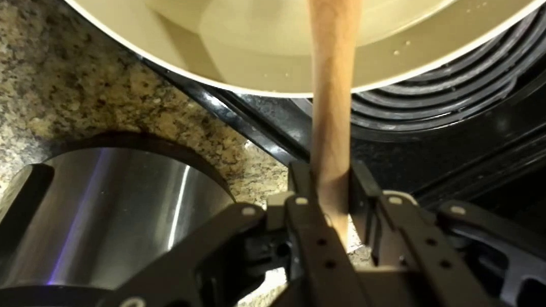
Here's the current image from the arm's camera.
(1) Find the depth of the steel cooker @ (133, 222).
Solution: 29.7 cm
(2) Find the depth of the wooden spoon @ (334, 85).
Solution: 15.0 cm
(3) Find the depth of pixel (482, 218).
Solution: 11.8 cm
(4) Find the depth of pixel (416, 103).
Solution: 28.5 cm
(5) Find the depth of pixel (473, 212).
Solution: 12.0 cm
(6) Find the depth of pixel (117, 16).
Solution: 18.7 cm
